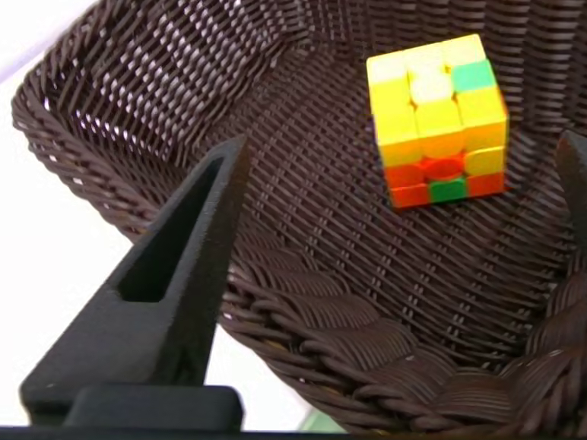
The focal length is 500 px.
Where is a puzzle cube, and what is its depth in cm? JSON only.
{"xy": [439, 112], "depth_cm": 21.9}
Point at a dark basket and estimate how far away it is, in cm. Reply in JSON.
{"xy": [416, 311], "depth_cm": 23.2}
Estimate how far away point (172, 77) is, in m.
0.306
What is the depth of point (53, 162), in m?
0.217
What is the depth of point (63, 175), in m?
0.212
